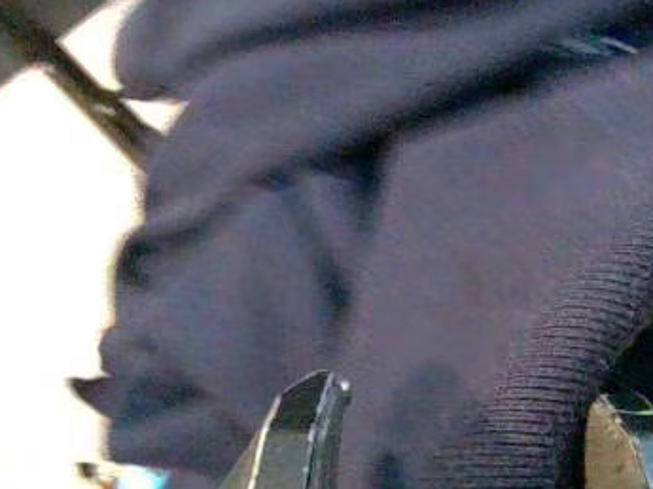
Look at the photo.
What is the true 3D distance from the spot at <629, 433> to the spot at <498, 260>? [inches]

It comes to 1.5 inches.

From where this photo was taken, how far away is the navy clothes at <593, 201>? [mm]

The camera is 101 millimetres from the navy clothes at <593, 201>.

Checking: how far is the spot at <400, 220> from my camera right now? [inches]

Roughly 5.5 inches from the viewpoint.

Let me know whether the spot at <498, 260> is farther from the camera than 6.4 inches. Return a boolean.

False

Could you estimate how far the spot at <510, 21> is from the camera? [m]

Estimated at 0.139 metres.

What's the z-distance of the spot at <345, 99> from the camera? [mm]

I'd estimate 167 millimetres.

